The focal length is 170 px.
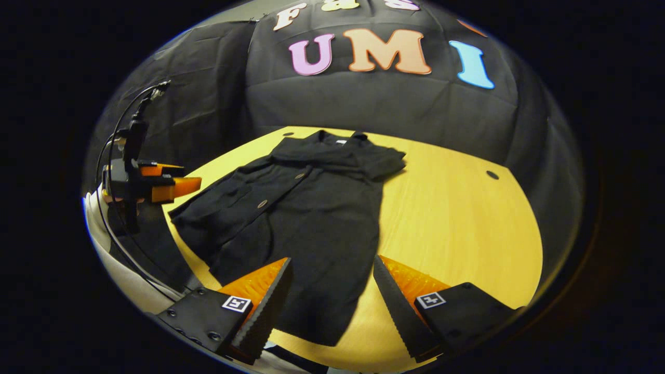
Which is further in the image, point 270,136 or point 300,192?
point 270,136

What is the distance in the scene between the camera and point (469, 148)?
0.500m

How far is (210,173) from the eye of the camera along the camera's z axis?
0.438 metres

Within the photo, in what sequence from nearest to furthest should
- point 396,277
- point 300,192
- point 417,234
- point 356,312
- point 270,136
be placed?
point 396,277, point 356,312, point 417,234, point 300,192, point 270,136

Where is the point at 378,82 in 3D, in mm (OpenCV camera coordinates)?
(210, -578, 528)

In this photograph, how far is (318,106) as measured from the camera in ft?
2.390

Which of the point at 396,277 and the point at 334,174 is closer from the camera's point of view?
the point at 396,277

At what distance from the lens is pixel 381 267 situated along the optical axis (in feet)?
0.398

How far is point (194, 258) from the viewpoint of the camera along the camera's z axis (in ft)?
0.637

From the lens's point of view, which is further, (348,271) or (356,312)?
(348,271)

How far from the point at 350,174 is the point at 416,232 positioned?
0.606 ft

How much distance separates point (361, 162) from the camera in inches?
13.53

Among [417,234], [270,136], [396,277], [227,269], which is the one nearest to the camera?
[396,277]

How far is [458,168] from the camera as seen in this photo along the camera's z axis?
1.353 ft

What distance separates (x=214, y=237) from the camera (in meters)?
0.222

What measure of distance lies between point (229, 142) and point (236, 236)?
110.4 cm

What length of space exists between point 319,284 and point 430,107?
29.78 inches

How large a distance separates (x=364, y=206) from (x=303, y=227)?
10.5cm

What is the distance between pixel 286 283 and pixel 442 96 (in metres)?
0.799

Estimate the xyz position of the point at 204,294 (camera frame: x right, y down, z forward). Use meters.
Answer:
(-0.069, 0.058, 0.061)

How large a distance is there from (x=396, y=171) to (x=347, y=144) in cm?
17.2

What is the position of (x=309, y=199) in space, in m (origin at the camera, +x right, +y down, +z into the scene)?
(-0.031, -0.008, 0.290)

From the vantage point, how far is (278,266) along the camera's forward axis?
0.123 m
